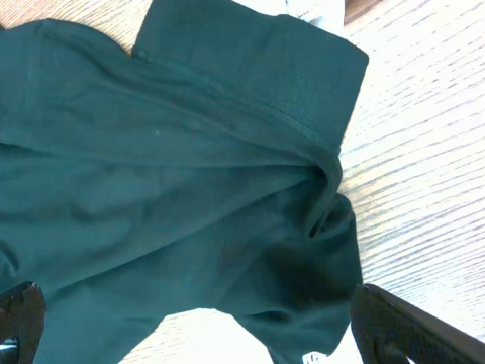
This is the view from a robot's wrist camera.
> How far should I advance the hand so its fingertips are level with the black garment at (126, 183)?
19.5 cm.
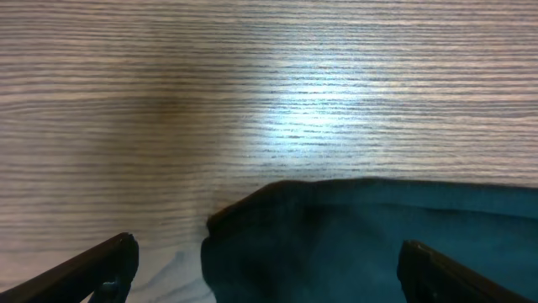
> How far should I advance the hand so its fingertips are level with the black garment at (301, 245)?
5.3 cm.
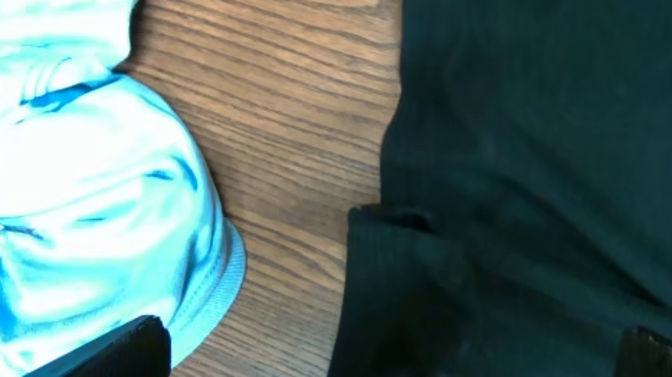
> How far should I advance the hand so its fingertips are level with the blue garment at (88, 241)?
10.9 cm.
